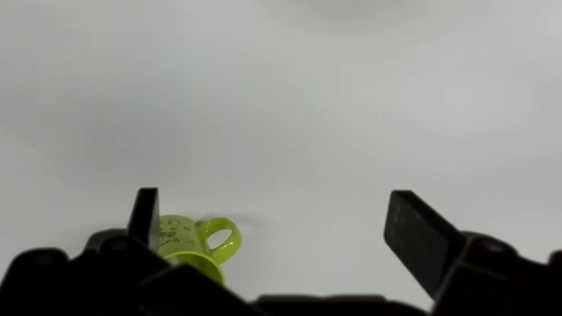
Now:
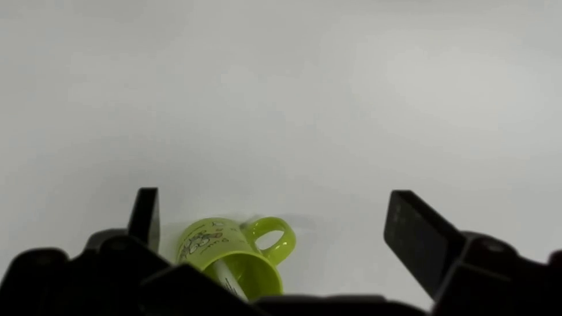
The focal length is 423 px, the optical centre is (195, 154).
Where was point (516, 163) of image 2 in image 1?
[453, 173]
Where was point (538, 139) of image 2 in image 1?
[474, 152]
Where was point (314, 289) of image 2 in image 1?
[262, 280]
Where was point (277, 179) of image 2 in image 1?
[231, 181]
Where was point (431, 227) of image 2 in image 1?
on the gripper
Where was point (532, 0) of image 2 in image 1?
[478, 24]
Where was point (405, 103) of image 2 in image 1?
[354, 116]
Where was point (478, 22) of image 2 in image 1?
[426, 43]
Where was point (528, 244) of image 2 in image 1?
hidden
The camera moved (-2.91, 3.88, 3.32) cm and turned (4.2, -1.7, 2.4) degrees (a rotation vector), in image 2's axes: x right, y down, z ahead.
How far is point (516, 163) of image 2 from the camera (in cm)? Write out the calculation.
Match in image 1: (453, 173)
Lens distortion: small
Without the rotation = (453, 173) rotated by (-4.2, 1.7, -2.4) degrees = (473, 193)
Disparity in x = 473 - 516 = -43 px
Pixels from centre = 473 - 195 = 278 px
Depth = (focal length * move right - pixels from centre * move ahead) / disparity = (423 * (-2.91) - 278 * 3.32) / (-43) = (-1230.93 - 922.96) / (-43) = -2153.89 / (-43) = 50.1 cm
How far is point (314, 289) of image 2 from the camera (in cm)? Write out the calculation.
Match in image 1: (262, 280)
Lens distortion: small
Without the rotation = (262, 280) rotated by (-4.2, 1.7, -2.4) degrees = (283, 312)
Disparity in x = 283 - 314 = -31 px
Pixels from centre = 283 - 195 = 88 px
Depth = (focal length * move right - pixels from centre * move ahead) / disparity = (423 * (-2.91) - 88 * 3.32) / (-31) = (-1230.93 - 292.16) / (-31) = -1523.09 / (-31) = 49.1 cm
